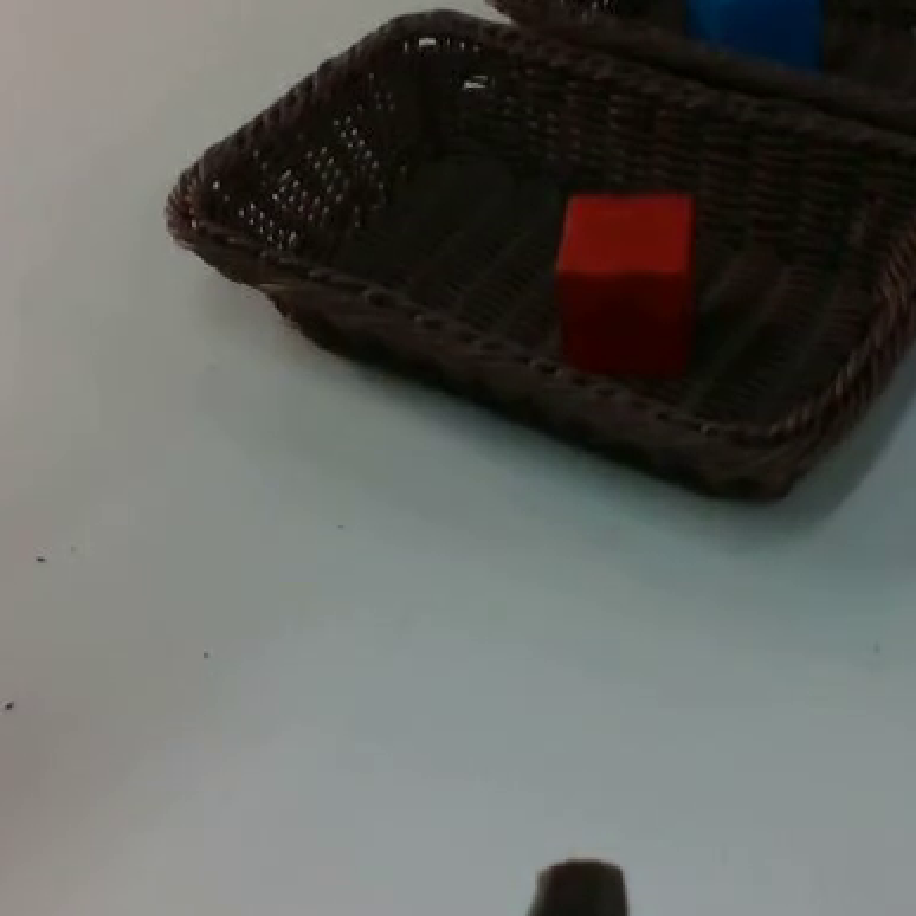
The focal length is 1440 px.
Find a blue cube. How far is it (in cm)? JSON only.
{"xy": [753, 5], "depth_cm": 65.4}
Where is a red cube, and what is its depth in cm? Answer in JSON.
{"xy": [626, 242], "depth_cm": 54.0}
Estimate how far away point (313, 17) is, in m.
0.789
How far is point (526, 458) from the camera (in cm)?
55.7
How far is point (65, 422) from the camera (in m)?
0.579
